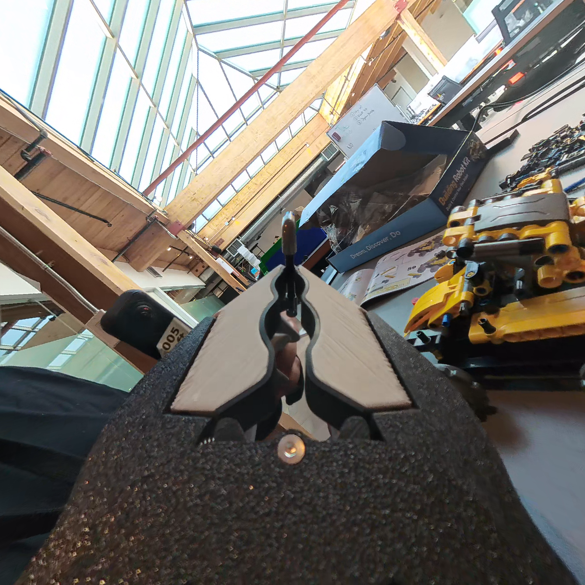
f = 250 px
Comparing how far the point at (x=88, y=192) and the point at (x=106, y=248) are from the camera, the nearer is the point at (x=88, y=192).
The point at (x=20, y=101) sits 275 centimetres from the camera.
Seen from the camera, the point at (x=290, y=509) lies at a depth of 4 centimetres.
The estimated distance from the point at (x=575, y=52) to the point at (x=106, y=248) is 601 centimetres.
Between the point at (x=53, y=271) and the point at (x=575, y=52), the one that lies farther from the camera is the point at (x=575, y=52).
Straight-line distance, the point at (x=53, y=271) to the point at (x=20, y=101): 364 centimetres.
The camera's distance to the point at (x=504, y=67) comes out to 147 centimetres.
